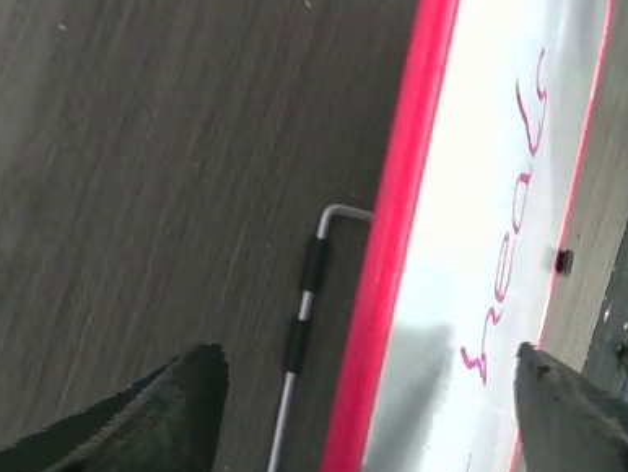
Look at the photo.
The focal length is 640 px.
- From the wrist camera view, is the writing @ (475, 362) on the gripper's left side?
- Nope.
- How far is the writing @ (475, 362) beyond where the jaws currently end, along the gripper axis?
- Roughly 0.8 in.
